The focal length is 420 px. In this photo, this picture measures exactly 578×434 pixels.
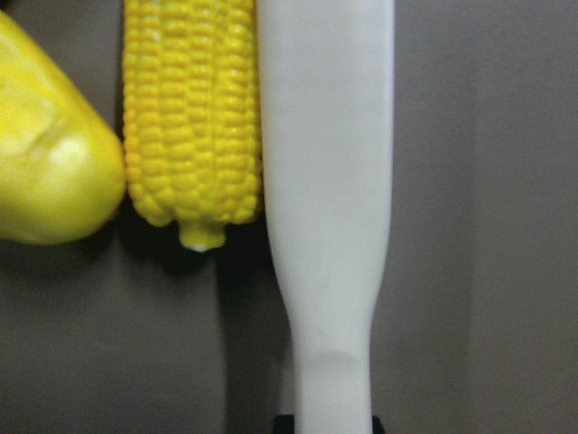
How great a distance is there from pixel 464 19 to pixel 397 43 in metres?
0.032

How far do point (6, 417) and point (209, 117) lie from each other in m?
0.155

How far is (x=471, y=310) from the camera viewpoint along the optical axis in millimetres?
196

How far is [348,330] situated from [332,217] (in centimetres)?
3.3

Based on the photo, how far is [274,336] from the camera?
0.596 ft

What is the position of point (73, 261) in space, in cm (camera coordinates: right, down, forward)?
(-8.6, 1.8, 16.5)

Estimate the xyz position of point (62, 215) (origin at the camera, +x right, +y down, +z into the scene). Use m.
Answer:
(-0.067, 0.000, 0.124)

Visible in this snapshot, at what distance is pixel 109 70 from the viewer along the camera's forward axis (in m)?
0.157

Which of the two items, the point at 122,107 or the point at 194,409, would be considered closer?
the point at 122,107

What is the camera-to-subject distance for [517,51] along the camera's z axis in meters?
0.183

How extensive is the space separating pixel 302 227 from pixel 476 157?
0.362ft

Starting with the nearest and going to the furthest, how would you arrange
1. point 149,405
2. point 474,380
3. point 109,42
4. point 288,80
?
1. point 288,80
2. point 109,42
3. point 149,405
4. point 474,380

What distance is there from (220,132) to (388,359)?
5.23 inches

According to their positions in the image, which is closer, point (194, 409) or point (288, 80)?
point (288, 80)

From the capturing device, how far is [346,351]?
11.9 cm

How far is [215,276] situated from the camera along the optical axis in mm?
174

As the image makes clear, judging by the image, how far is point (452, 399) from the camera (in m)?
0.200

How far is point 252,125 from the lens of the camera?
126mm

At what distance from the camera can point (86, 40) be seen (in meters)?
0.156

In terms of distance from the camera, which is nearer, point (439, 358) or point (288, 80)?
point (288, 80)

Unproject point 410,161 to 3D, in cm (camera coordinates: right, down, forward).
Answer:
(5.2, -2.4, 18.2)

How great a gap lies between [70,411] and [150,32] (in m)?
0.154

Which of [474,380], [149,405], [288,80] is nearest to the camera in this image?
[288,80]
